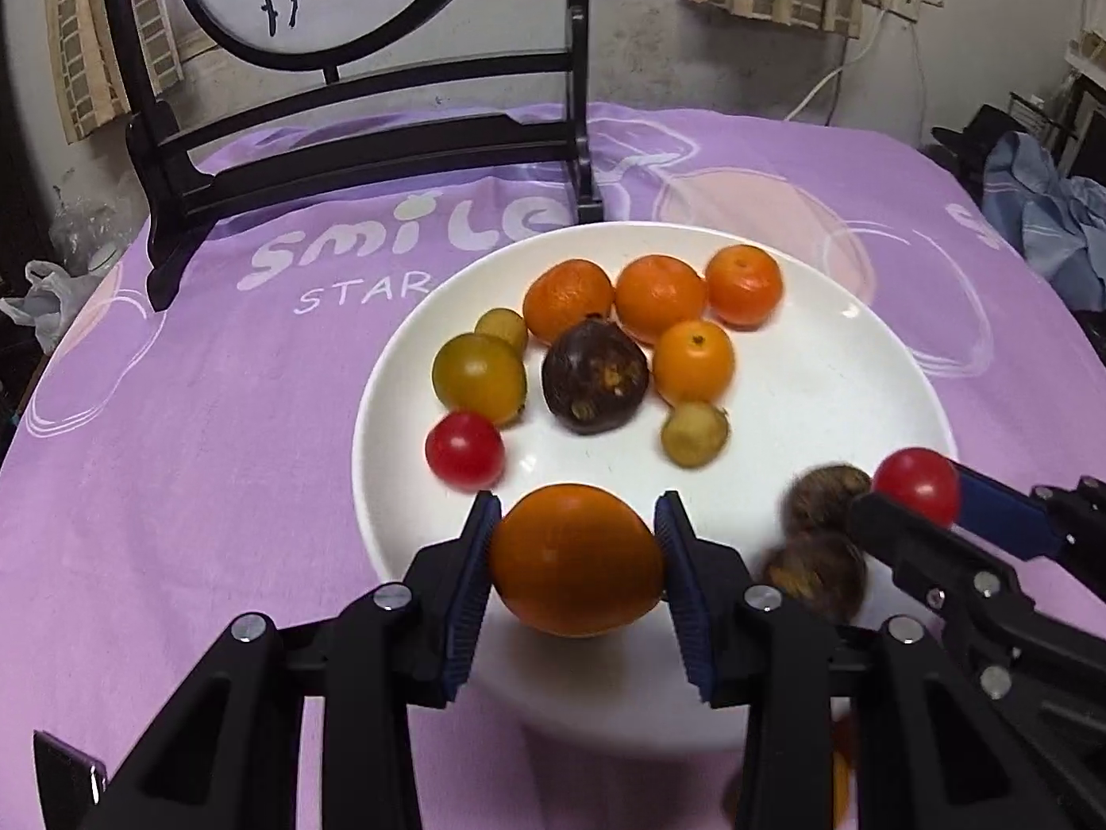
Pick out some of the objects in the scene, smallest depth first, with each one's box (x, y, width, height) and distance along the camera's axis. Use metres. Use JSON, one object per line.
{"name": "dark purple fruit", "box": [761, 529, 107, 94], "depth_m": 0.136}
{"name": "dark purple fruit", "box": [780, 464, 91, 73], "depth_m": 0.163}
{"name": "small green fruit", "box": [661, 402, 69, 66], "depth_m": 0.181}
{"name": "dark purple fruit", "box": [541, 316, 108, 118], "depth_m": 0.191}
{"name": "white plate", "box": [353, 222, 603, 533], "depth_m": 0.228}

